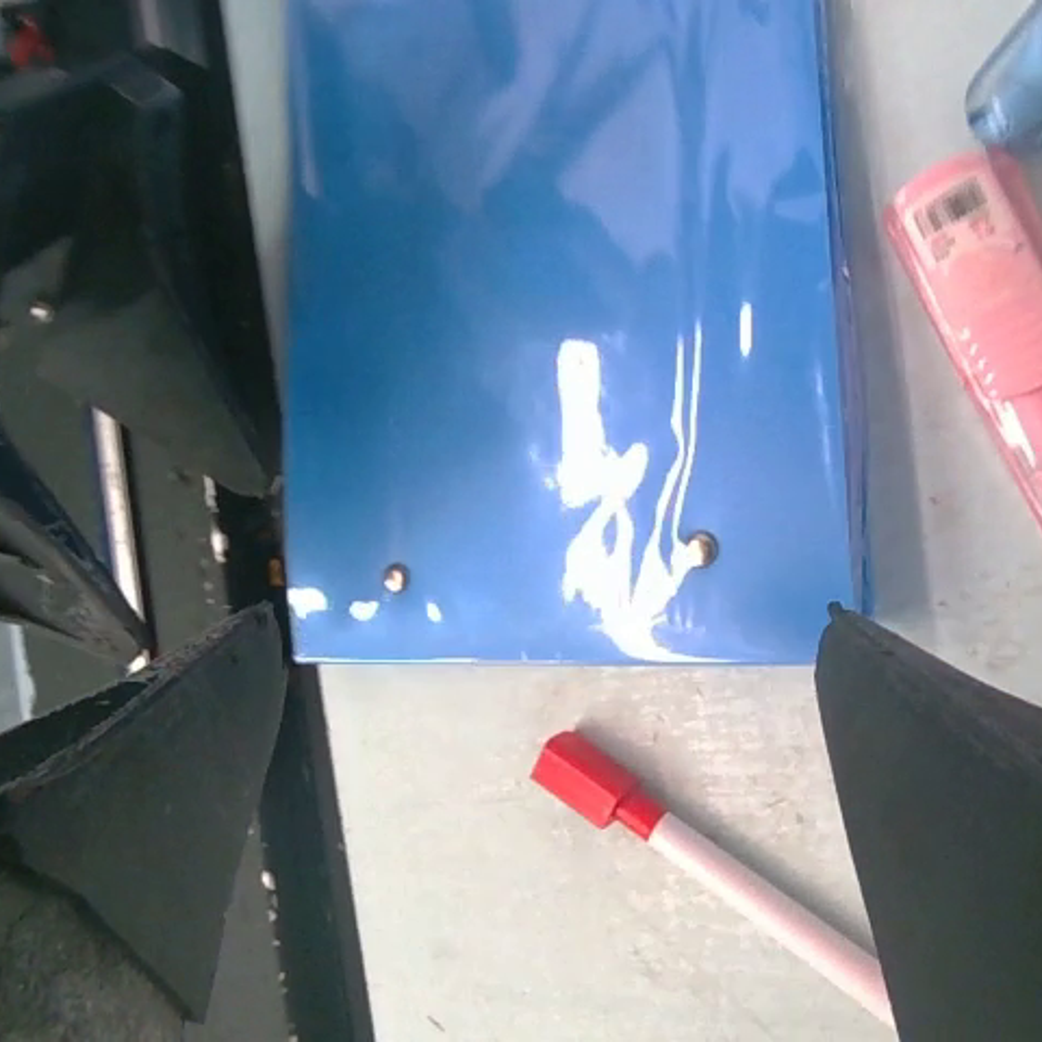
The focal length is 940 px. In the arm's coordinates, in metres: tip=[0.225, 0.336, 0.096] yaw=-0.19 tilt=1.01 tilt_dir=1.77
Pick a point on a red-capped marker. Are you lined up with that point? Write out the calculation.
Red-capped marker: at (578, 771)
Where the gripper would land if it went straight down: (705, 599)
Error right in the image ≈ -0.035 m
Error up in the image ≈ -0.044 m
Image right, in the arm's axes = (cos(yaw), sin(yaw)) = (cos(-0.19), sin(-0.19)) = (0.982, -0.189)
Image up, in the arm's axes = (-sin(yaw), cos(yaw)) = (0.189, 0.982)
Move = error right × image right + error up × image up = -0.035 × (0.982, -0.189) + (-0.044) × (0.189, 0.982) = (-0.043, -0.037) m
New position = tip + move = (0.225, 0.336) + (-0.043, -0.037) = (0.182, 0.299) m
Length of the move = √((-0.043)² + (-0.037)²) = 0.057 m
Lined up (within 0.02 m)? 0.057 ≥ 0.02, so no
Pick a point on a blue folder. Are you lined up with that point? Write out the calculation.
Blue folder: at (572, 374)
Where the gripper would land if it went straight down: (705, 599)
Error right in the image ≈ -0.035 m
Error up in the image ≈ 0.052 m
Image right, in the arm's axes = (cos(yaw), sin(yaw)) = (cos(-0.19), sin(-0.19)) = (0.982, -0.189)
Image up, in the arm's axes = (-sin(yaw), cos(yaw)) = (0.189, 0.982)
Move = error right × image right + error up × image up = -0.035 × (0.982, -0.189) + 0.052 × (0.189, 0.982) = (-0.025, 0.058) m
New position = tip + move = (0.225, 0.336) + (-0.025, 0.058) = (0.200, 0.394) m
Length of the move = √((-0.025)² + 0.058²) = 0.063 m
Lined up (within 0.02 m)? 0.063 ≥ 0.02, so no
